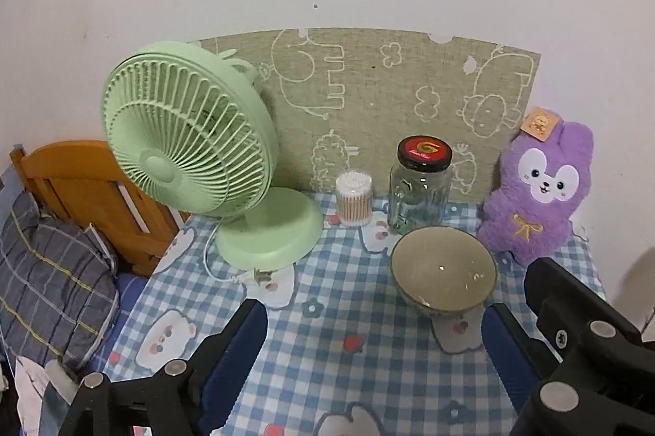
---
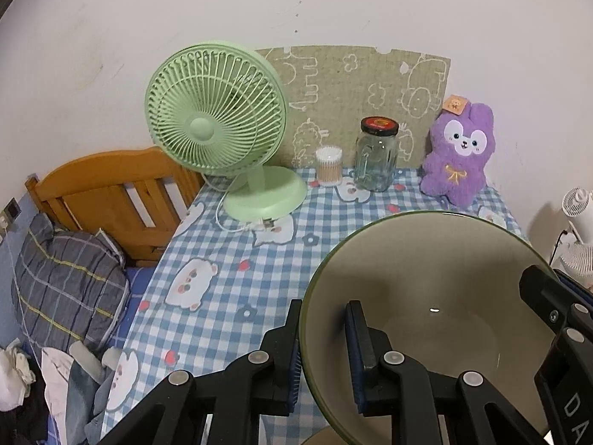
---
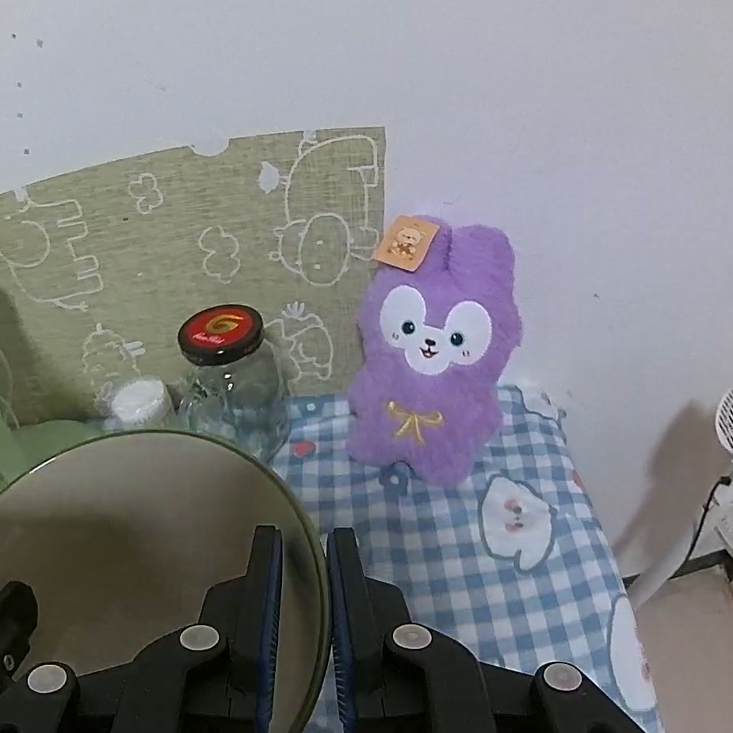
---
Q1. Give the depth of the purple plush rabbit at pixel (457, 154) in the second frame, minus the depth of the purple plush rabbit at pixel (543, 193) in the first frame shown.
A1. 0.060 m

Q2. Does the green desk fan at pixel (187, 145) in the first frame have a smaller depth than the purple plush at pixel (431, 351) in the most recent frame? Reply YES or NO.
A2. YES

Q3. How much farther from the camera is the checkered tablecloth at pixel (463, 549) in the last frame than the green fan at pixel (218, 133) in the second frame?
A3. 0.074 m

